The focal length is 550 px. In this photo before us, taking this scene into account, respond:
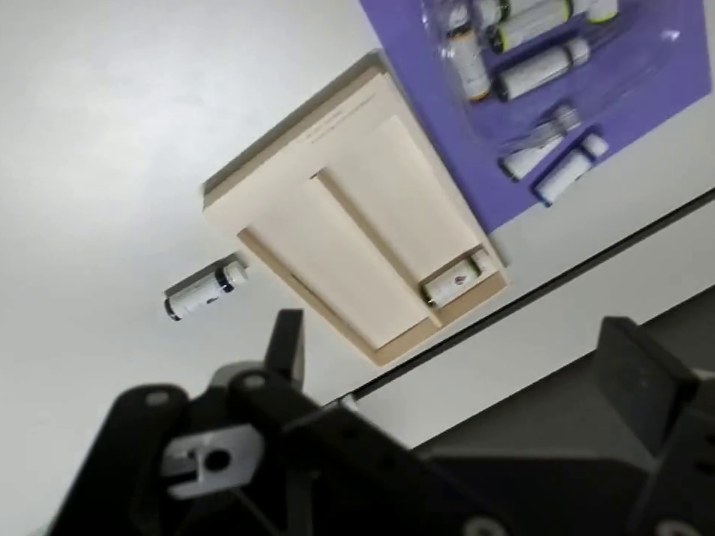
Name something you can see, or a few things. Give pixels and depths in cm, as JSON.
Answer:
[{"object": "tray", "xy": [332, 252], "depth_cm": 52.7}, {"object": "purple mat", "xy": [479, 163], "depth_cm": 51.0}]

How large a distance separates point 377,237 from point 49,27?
31.0 cm

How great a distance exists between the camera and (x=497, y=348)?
2.258 ft

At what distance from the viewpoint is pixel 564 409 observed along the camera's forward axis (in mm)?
731

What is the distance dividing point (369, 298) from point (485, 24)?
0.283 m

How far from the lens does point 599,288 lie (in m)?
0.674

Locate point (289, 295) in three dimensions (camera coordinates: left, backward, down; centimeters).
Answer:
(6.9, -54.8, 2.7)

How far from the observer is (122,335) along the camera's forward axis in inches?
20.53

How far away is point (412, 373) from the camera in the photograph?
674 mm

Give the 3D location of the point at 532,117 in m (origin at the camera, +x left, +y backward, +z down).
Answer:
(-0.154, -0.484, -0.133)

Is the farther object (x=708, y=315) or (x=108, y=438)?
(x=708, y=315)

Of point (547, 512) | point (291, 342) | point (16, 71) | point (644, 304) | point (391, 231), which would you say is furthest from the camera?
point (644, 304)

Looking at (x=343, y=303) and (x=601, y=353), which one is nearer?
(x=601, y=353)

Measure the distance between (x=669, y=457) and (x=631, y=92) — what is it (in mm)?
502

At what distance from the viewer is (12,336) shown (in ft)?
1.607

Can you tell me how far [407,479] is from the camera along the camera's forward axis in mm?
81

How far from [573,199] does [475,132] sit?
164mm

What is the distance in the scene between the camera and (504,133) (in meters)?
0.486
